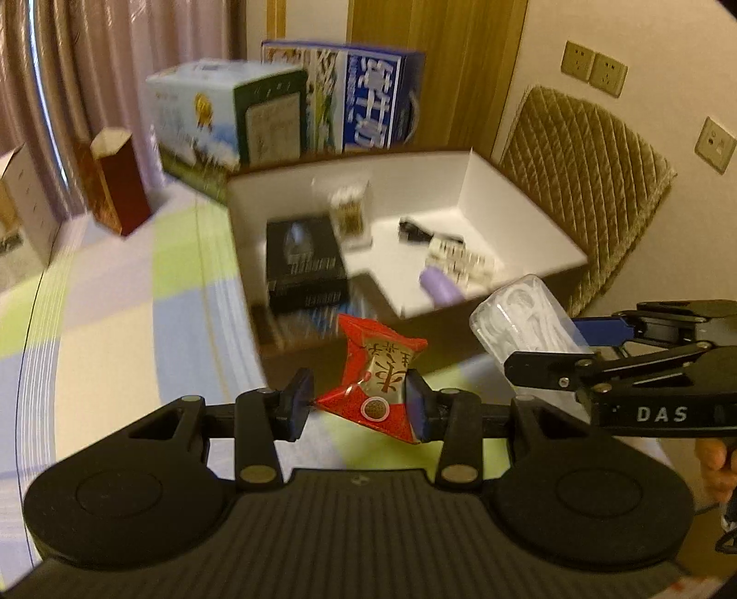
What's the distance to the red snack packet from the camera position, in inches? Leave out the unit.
5.5

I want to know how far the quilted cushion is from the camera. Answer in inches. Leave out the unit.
24.6

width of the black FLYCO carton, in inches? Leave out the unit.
3.0

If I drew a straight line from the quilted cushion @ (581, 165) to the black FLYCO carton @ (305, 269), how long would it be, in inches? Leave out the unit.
27.0

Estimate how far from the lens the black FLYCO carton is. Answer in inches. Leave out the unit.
13.0

